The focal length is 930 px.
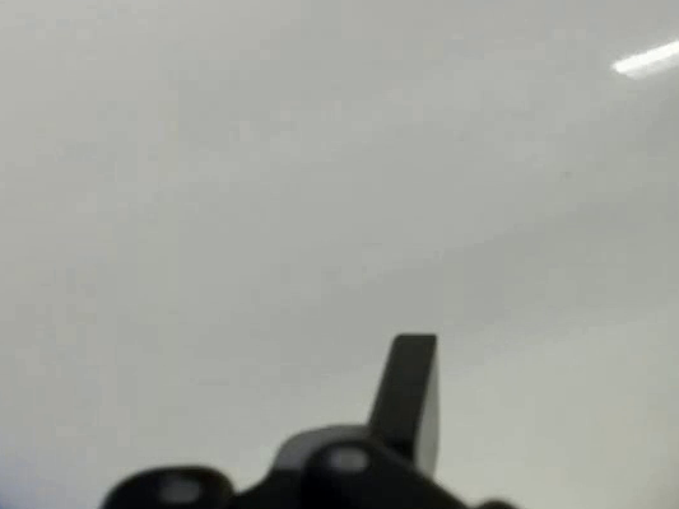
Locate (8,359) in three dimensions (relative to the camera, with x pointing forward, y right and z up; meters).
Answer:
(0.304, -0.097, -0.032)

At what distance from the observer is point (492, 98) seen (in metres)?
0.264

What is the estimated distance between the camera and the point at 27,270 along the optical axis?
11.64 inches

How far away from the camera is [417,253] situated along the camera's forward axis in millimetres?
278

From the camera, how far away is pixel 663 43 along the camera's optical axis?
253mm

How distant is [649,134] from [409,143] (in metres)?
0.069

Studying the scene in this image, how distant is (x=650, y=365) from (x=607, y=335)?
0.017 metres

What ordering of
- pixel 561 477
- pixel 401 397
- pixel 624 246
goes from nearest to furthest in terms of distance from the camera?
pixel 401 397, pixel 624 246, pixel 561 477

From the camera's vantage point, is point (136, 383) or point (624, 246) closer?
point (624, 246)

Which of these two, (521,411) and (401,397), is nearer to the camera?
(401,397)

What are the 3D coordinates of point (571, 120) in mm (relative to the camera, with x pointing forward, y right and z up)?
(262, 66, 39)

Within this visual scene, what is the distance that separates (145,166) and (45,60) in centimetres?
3.8

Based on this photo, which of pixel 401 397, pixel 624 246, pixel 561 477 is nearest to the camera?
pixel 401 397

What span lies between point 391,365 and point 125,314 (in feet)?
0.546

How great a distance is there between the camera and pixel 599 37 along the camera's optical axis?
10.05 inches

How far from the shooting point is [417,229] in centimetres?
27.6

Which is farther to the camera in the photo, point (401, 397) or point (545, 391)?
point (545, 391)

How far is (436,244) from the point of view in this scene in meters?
0.277

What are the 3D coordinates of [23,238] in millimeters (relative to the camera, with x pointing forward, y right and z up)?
(293, -90, 4)

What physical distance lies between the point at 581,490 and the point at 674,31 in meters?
0.146

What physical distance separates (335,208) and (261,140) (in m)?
0.028

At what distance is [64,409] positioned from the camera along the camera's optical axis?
305mm

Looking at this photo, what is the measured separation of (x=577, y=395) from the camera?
0.927 ft
